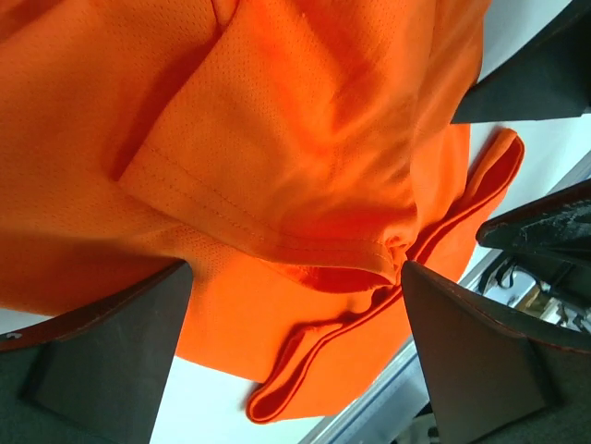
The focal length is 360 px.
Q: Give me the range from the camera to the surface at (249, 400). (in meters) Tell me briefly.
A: From the lens, the surface at (249, 400) is about 0.249 meters away.
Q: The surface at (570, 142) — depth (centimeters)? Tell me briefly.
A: The z-distance from the camera to the surface at (570, 142) is 44.8 centimeters.
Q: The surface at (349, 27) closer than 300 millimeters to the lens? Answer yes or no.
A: yes
